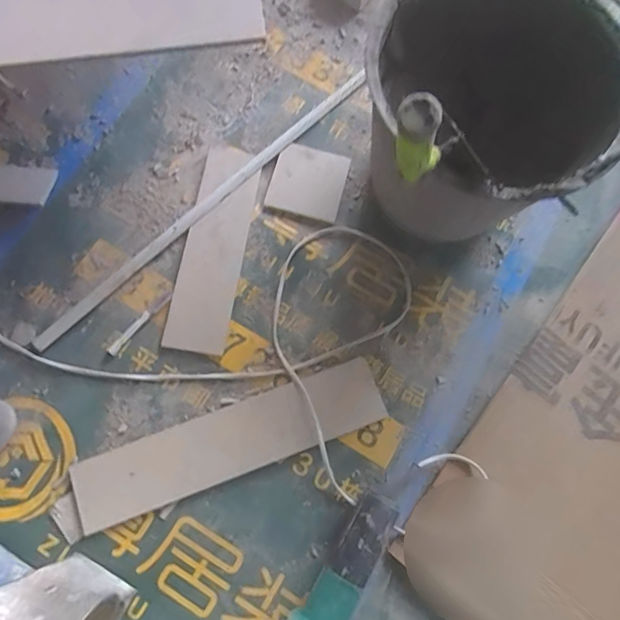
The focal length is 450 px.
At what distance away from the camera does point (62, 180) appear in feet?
2.395

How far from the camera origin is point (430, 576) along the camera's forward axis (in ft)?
1.960

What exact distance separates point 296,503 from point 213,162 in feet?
1.777

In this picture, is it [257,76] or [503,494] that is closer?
[503,494]

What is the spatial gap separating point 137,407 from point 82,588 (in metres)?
0.222

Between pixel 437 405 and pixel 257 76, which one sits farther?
pixel 257 76

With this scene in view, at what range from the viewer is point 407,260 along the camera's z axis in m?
0.714

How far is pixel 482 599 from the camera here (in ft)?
1.927

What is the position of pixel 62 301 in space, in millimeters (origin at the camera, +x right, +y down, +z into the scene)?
(-375, -12, 681)

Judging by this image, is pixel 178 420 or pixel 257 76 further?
pixel 257 76

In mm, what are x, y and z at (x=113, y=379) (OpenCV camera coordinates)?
(-286, 101, 657)

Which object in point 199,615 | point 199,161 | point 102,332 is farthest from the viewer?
point 199,161

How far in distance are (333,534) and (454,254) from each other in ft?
1.482

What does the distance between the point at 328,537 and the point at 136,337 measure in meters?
0.393

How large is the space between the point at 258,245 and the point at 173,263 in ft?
0.448

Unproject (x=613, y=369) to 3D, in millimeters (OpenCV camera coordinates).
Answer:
(449, 88, 667)

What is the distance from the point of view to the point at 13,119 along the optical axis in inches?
29.66

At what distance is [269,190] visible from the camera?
0.730 metres

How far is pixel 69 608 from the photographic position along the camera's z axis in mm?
492

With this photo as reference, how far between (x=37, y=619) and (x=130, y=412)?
25.3 cm

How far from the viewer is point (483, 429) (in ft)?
2.128

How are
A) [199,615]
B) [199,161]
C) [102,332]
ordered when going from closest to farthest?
[199,615] → [102,332] → [199,161]

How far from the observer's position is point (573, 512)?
2.038 feet
